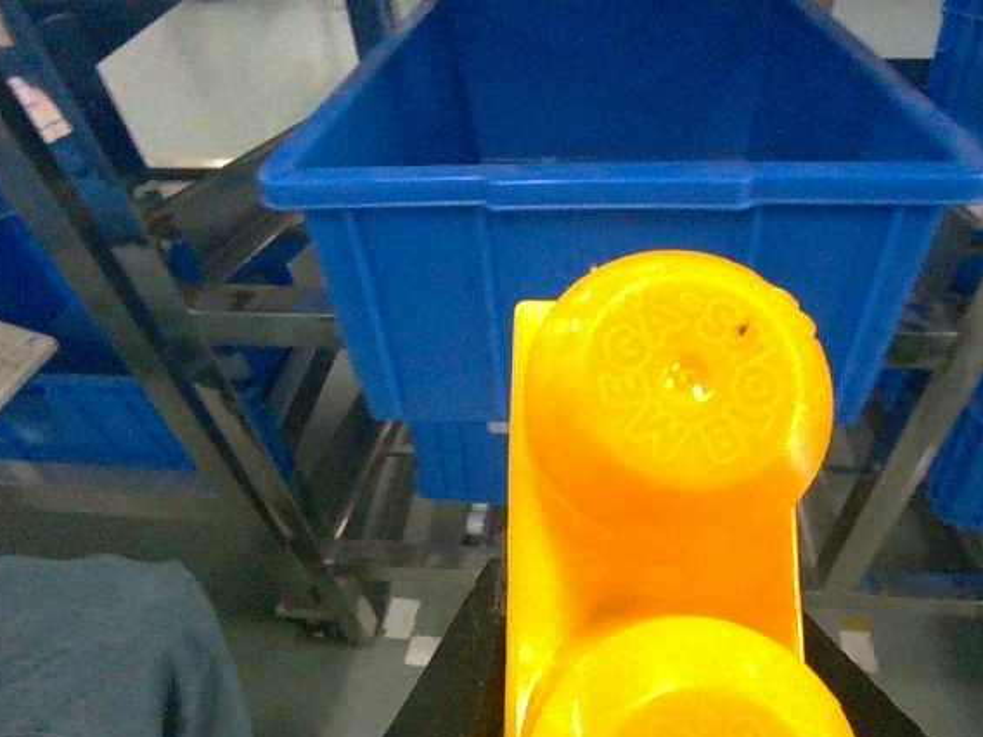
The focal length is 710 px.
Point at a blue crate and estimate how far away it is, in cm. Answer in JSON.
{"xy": [516, 146], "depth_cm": 78.5}
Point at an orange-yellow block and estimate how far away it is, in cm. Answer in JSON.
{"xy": [674, 402], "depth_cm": 6.1}
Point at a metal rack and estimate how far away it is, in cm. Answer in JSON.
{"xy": [970, 350], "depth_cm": 55.8}
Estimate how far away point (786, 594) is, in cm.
7.2
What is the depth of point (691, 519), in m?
0.06
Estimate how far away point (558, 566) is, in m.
0.07
